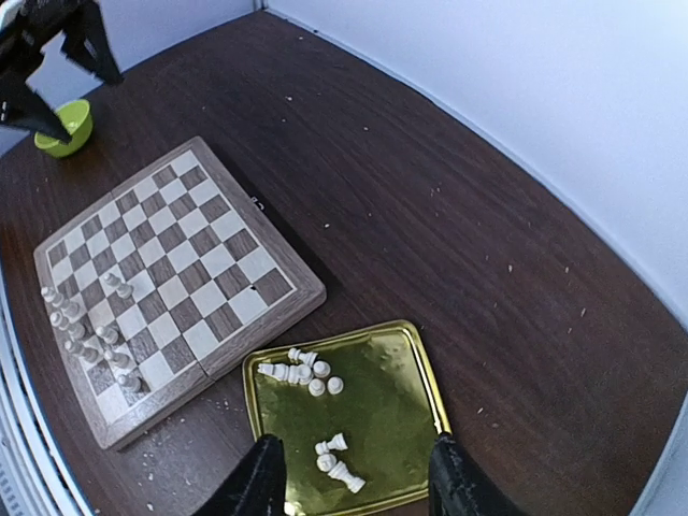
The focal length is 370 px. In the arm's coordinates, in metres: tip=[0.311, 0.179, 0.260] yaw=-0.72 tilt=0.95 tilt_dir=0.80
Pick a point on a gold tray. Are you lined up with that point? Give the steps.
Gold tray: pixel (390, 416)
Going straight down, the gripper lands at: (338, 452)
Offset right in the image ~ 0.050 m
Offset up in the image ~ 0.034 m
Image right, in the arm's axes = (cos(yaw), sin(yaw)) = (cos(-0.72), sin(-0.72)) = (0.752, -0.659)
Image up, in the arm's axes = (-sin(yaw), cos(yaw)) = (0.659, 0.752)
Move = offset right * image right + offset up * image up = 0.050 * (0.752, -0.659) + 0.034 * (0.659, 0.752) = (0.060, -0.007) m
Goal = tip + move = (0.311, 0.179) + (0.060, -0.007) = (0.371, 0.172) m
Distance to move = sqrt(0.060**2 + (-0.007)**2) = 0.060 m
Lined up (within 0.02 m)? 0.060 >= 0.02, so no
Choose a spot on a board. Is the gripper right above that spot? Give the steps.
Board: pixel (218, 282)
Going straight down, the gripper lands at: (338, 452)
Offset right in the image ~ -0.121 m
Offset up in the image ~ 0.160 m
Image right, in the arm's axes = (cos(yaw), sin(yaw)) = (cos(-0.72), sin(-0.72)) = (0.752, -0.659)
Image up, in the arm's axes = (-sin(yaw), cos(yaw)) = (0.659, 0.752)
Move = offset right * image right + offset up * image up = -0.121 * (0.752, -0.659) + 0.160 * (0.659, 0.752) = (0.014, 0.200) m
Goal = tip + move = (0.311, 0.179) + (0.014, 0.200) = (0.325, 0.379) m
Distance to move = sqrt(0.014**2 + 0.200**2) = 0.200 m
Lined up (within 0.02 m)? 0.200 >= 0.02, so no
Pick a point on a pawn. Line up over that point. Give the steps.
Pawn: pixel (103, 332)
Going straight down, the gripper lands at: (338, 452)
Offset right in the image ~ -0.238 m
Offset up in the image ~ 0.092 m
Image right, in the arm's axes = (cos(yaw), sin(yaw)) = (cos(-0.72), sin(-0.72)) = (0.752, -0.659)
Image up, in the arm's axes = (-sin(yaw), cos(yaw)) = (0.659, 0.752)
Move = offset right * image right + offset up * image up = -0.238 * (0.752, -0.659) + 0.092 * (0.659, 0.752) = (-0.118, 0.226) m
Goal = tip + move = (0.311, 0.179) + (-0.118, 0.226) = (0.193, 0.405) m
Distance to move = sqrt((-0.118)**2 + 0.226**2) = 0.255 m
Lined up before the move (within 0.02 m)? 0.255 >= 0.02, so no
